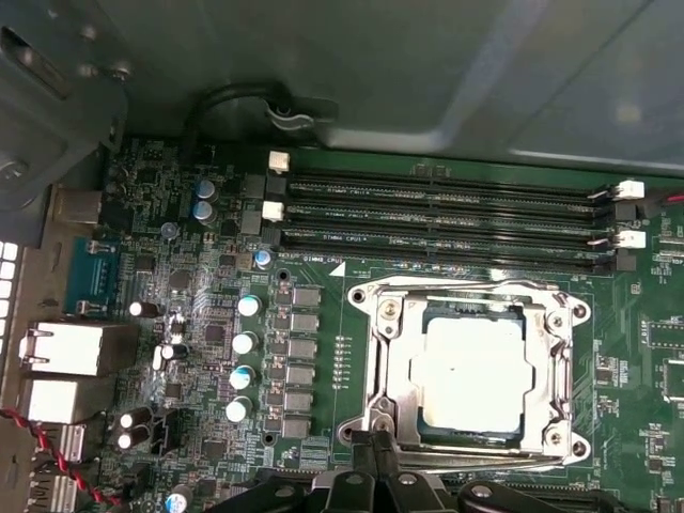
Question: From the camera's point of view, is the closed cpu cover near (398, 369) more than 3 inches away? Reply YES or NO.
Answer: YES

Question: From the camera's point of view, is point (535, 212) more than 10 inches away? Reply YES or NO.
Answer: NO

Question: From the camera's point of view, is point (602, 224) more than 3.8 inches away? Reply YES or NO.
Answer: YES

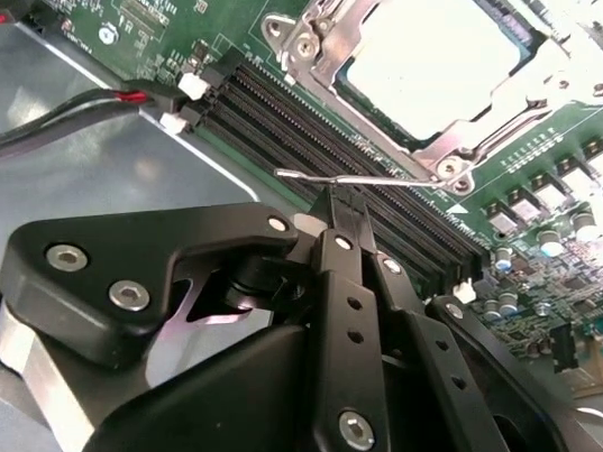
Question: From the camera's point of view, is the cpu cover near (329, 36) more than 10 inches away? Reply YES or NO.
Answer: NO

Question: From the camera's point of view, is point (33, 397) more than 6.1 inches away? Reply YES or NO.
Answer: NO

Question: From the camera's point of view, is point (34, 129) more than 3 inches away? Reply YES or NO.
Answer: YES

